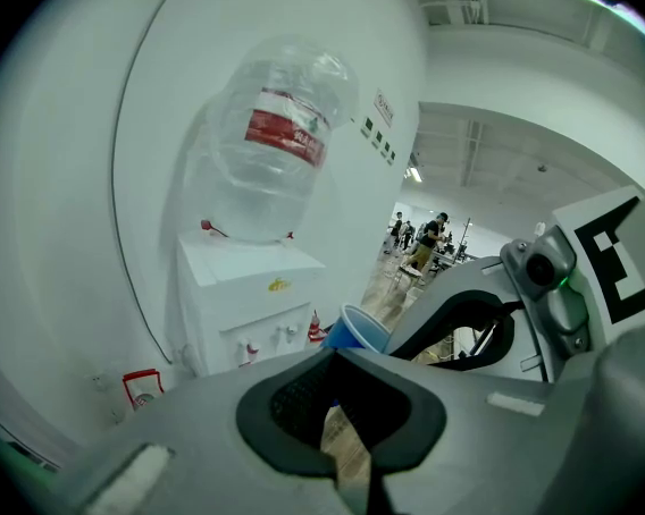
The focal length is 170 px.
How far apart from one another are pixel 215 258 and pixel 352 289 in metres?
1.237

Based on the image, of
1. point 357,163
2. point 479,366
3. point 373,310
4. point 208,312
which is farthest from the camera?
point 373,310

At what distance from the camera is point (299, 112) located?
24.7cm

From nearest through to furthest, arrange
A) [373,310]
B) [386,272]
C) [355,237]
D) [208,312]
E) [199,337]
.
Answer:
[208,312]
[199,337]
[355,237]
[373,310]
[386,272]

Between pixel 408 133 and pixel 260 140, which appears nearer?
pixel 260 140

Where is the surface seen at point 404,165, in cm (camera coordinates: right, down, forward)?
(69.3, -80.3, 128.9)

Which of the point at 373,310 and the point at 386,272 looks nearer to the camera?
the point at 373,310

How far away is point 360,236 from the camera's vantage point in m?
1.145

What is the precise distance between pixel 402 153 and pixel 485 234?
468.4 cm

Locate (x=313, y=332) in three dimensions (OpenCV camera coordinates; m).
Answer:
(-0.039, 0.329, 0.705)

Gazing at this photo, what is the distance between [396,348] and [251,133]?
338mm

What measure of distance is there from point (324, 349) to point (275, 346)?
421 mm

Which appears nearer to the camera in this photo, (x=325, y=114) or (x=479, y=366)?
(x=479, y=366)

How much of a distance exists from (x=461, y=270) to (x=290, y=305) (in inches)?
13.52

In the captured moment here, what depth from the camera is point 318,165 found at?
337mm

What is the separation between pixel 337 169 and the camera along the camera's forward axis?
736 mm

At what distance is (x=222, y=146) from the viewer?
23.5 cm

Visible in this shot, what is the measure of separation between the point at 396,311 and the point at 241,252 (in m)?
2.171

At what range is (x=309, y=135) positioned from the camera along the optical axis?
27.9 centimetres

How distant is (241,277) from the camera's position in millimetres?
261

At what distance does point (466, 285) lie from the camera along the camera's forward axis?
9.2 cm

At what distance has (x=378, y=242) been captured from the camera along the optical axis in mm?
1447

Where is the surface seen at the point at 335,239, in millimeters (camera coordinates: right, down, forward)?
(71, -97, 935)
